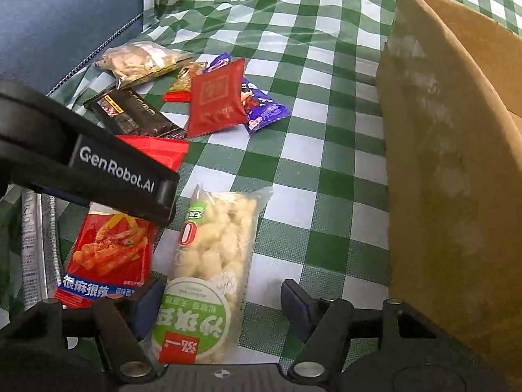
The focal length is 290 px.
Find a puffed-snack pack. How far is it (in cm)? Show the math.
Pixel: (200, 316)
Edge pixels: (172, 265), (246, 282)
Span in pixels = √((246 − 172)² + (282 − 265)²) = 76 px
Actual span ≈ 3.5 cm
Depth = focal length × actual span ÷ span in pixels = 290 × 3.5 ÷ 76 = 13.4 cm
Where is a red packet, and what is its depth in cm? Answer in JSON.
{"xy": [216, 91], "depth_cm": 24.2}
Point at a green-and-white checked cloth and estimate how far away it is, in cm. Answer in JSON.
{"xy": [307, 19], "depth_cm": 32.3}
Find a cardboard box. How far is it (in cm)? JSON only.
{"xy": [458, 83], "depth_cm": 9.9}
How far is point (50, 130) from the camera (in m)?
0.066
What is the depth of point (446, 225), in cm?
10.9
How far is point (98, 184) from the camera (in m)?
0.086
